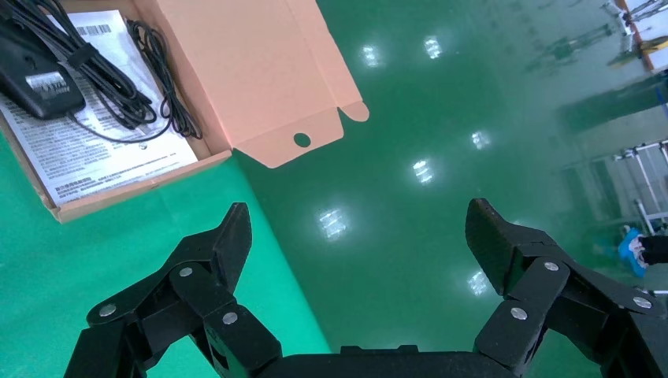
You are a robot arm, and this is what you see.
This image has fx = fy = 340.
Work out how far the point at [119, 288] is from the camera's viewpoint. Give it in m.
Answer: ~0.353 m
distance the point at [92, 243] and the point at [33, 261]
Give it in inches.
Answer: ~1.9 in
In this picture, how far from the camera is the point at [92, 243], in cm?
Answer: ~34.8 cm
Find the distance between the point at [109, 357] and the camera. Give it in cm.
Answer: ~7.4 cm
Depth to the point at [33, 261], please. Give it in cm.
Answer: ~31.8 cm
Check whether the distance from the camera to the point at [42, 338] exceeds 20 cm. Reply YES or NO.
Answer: YES
